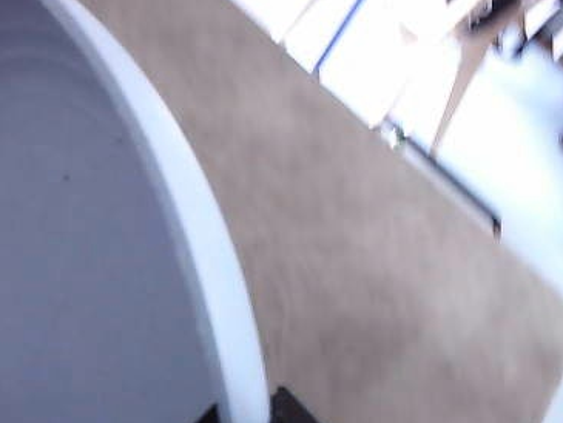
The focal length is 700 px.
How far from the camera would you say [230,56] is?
0.851 meters

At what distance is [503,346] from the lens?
0.745 metres

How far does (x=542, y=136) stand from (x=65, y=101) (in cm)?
285.7

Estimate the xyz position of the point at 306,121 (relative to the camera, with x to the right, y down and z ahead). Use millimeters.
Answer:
(29, -106, 837)

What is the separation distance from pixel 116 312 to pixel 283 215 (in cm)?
56.0

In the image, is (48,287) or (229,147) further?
(229,147)

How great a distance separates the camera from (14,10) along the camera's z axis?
0.166 meters

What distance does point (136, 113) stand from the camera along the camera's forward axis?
108 millimetres

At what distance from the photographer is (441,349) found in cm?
70.0

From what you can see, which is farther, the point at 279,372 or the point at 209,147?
the point at 209,147

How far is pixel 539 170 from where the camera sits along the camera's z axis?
8.641 ft

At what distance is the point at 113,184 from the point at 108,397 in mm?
52

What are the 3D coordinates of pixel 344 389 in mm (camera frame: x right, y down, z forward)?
(56, 159, 615)

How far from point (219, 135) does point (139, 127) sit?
25.72 inches

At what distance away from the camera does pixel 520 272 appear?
838mm

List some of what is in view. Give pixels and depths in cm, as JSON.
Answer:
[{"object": "blue plate", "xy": [16, 300], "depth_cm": 19.1}]

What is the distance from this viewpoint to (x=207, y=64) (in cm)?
82.2

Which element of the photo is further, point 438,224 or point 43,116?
point 438,224
